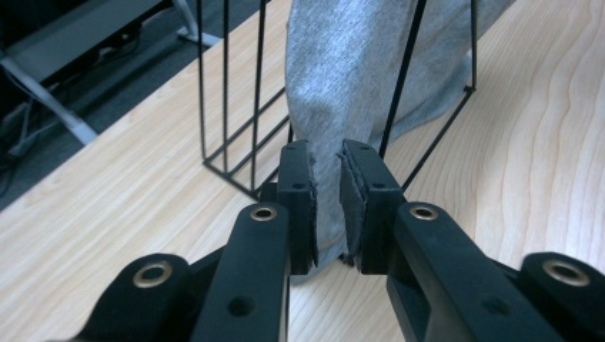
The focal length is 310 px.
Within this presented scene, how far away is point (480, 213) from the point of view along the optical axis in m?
0.21

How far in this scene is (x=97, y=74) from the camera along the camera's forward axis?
1.66m

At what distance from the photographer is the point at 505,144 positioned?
0.24 m

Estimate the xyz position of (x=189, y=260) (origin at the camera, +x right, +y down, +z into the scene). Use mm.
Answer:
(-85, 66, 230)

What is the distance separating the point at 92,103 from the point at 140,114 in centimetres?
147.8

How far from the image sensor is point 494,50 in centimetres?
29.9

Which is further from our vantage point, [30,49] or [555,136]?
[30,49]

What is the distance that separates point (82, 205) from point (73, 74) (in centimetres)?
181.8

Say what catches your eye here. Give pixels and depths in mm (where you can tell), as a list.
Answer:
- grey cloth (357, 79)
- table (542, 143): 231 mm

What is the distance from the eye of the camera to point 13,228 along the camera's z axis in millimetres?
278

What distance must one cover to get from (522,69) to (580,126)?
7.5cm

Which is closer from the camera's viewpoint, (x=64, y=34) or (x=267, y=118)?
(x=267, y=118)

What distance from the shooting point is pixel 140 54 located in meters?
1.71

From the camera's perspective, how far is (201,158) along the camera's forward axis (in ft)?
0.94

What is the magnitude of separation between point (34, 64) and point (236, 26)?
35.72 inches

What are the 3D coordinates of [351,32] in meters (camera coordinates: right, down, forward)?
(0.022, -0.062, 0.137)

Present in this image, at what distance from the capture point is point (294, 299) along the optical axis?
0.20 meters

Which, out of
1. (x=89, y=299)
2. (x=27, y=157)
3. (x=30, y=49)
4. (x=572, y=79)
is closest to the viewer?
(x=89, y=299)
